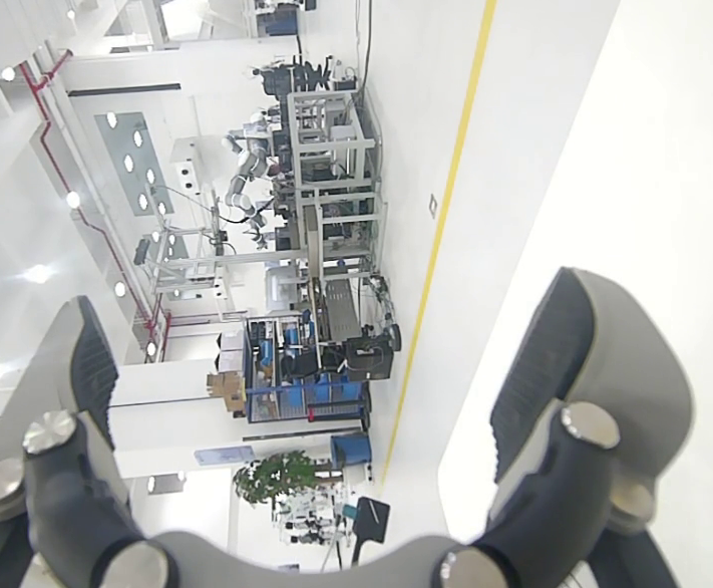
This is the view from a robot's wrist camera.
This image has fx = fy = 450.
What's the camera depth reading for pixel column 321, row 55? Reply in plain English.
The distance between the lens and pixel column 321, row 55 is 562 cm.
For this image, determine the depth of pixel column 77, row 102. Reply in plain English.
The distance from the camera to pixel column 77, row 102 is 546 cm.
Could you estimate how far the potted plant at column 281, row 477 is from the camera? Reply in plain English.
Measured from the camera, the potted plant at column 281, row 477 is 551 cm away.
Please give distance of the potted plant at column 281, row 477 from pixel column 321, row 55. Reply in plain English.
Measured point to point, the potted plant at column 281, row 477 and pixel column 321, row 55 are 536 cm apart.
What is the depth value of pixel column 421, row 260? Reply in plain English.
Pixel column 421, row 260 appears at a camera distance of 315 cm.
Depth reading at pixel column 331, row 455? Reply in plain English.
The camera depth at pixel column 331, row 455 is 563 cm.
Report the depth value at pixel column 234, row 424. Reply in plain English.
Pixel column 234, row 424 has a depth from the camera of 538 cm.
